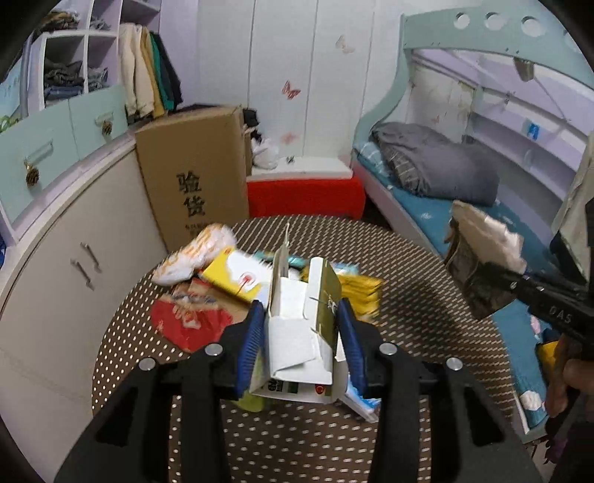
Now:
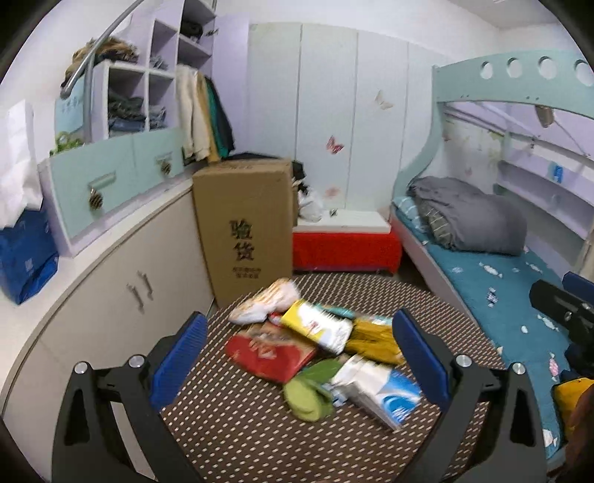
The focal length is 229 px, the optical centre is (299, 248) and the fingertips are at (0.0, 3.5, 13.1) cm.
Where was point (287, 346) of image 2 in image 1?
[211, 310]
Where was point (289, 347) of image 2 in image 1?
[214, 312]
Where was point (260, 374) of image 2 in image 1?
[186, 350]
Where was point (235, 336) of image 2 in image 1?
[158, 302]
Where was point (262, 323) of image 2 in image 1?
[189, 282]
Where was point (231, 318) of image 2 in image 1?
[155, 278]
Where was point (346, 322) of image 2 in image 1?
[292, 273]
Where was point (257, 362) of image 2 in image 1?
[183, 334]
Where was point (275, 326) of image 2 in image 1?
[204, 284]
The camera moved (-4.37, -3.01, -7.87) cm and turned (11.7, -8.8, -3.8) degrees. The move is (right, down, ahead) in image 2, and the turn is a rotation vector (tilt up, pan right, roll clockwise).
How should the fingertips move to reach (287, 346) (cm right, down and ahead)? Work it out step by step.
In image 1: (211, 310)
Lens distortion: too large to triangulate
Estimated depth ≈ 28.1 cm
Right of the camera ≈ -1.6 cm
Down from the camera ≈ 12.9 cm
Offset = (right, down, depth) - fingertips = (-1.6, 12.9, 28.1) - (0.0, 3.5, 13.1) = (-1.6, 9.4, 15.0) cm
Would closing now pinch that exact spot? no
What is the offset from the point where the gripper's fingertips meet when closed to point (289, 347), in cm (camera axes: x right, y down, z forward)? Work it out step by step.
In image 1: (214, 312)
Lens distortion: too large to triangulate
Estimated depth ≈ 28.0 cm
Right of the camera ≈ -1.3 cm
Down from the camera ≈ 13.0 cm
Offset = (right, down, depth) - fingertips = (-1.3, 13.0, 28.0) - (0.0, 3.5, 13.1) = (-1.3, 9.5, 14.9) cm
Would closing now pinch that exact spot? no
